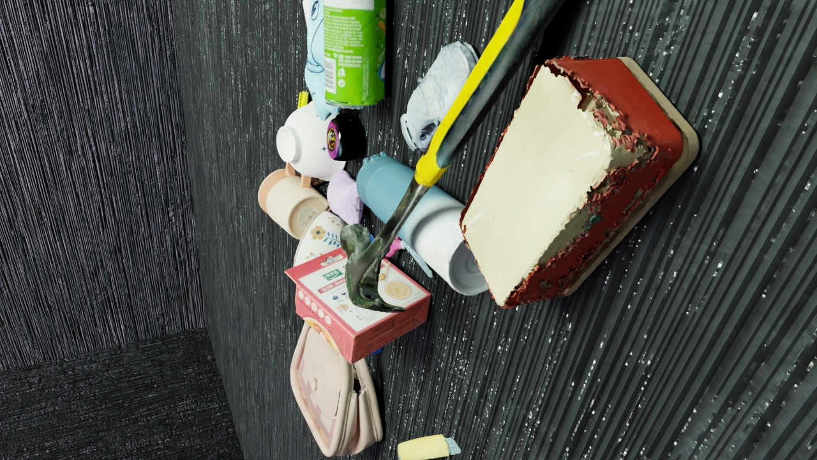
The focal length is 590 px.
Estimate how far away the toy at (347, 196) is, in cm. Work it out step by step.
Edge pixels: (339, 170), (358, 223)
Real size across the line of sight ≈ 7.7 cm
Size in the image = √((358 − 339)² + (223 − 170)²) = 56 px
Depth = focal length × real size / size in the image = 590 × 7.7 / 56 = 81.1 cm
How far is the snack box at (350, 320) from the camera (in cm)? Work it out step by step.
Edge pixels: (286, 270), (426, 319)
Real size across the line of sight ≈ 16.8 cm
Size in the image = √((426 − 286)² + (319 − 270)²) = 148 px
Depth = focal length × real size / size in the image = 590 × 16.8 / 148 = 67.0 cm
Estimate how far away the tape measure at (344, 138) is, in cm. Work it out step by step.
Edge pixels: (346, 110), (346, 161)
Real size across the line of sight ≈ 6.7 cm
Size in the image = 161 − 110 = 51 px
Depth = focal length × real size / size in the image = 590 × 6.7 / 51 = 77.5 cm
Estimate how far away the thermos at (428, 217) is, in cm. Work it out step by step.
Edge pixels: (368, 157), (487, 290)
Real size across the line of sight ≈ 17.4 cm
Size in the image = √((487 − 368)² + (290 − 157)²) = 178 px
Depth = focal length × real size / size in the image = 590 × 17.4 / 178 = 57.7 cm
